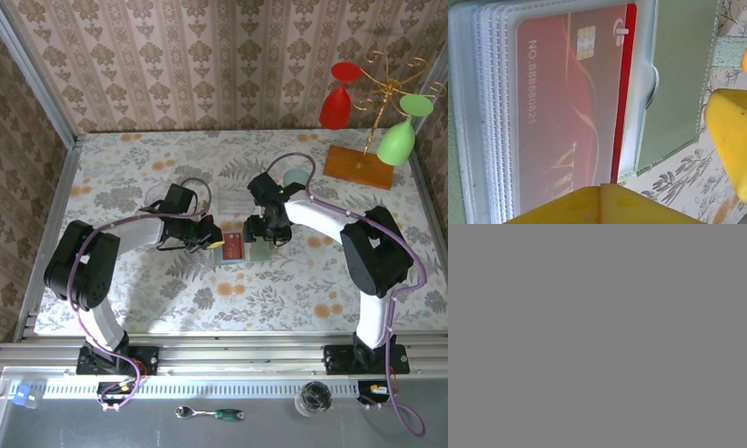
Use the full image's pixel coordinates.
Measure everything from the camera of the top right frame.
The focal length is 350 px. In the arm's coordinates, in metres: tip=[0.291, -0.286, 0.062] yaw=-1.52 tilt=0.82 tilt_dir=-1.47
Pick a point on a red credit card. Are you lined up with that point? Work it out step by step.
Red credit card: pixel (574, 92)
Spot straight below the gripper: (529, 155)
Offset right in the picture ≈ 0.021 m
Offset up in the picture ≈ 0.015 m
Picture right, in the arm's axes = (cos(yaw), sin(yaw)) = (cos(-1.52), sin(-1.52)) = (0.051, -0.999)
Picture up, in the arm's axes = (-sin(yaw), cos(yaw)) = (0.999, 0.051)
Move = offset right * picture right + offset up * picture up = 0.021 * (0.051, -0.999) + 0.015 * (0.999, 0.051) = (0.016, -0.020) m
Goal = tip + move = (0.291, -0.286) + (0.016, -0.020) = (0.307, -0.306) m
Distance to move = sqrt(0.016^2 + (-0.020)^2) = 0.026 m
Lined up (within 0.02 m)? 0.026 >= 0.02, so no
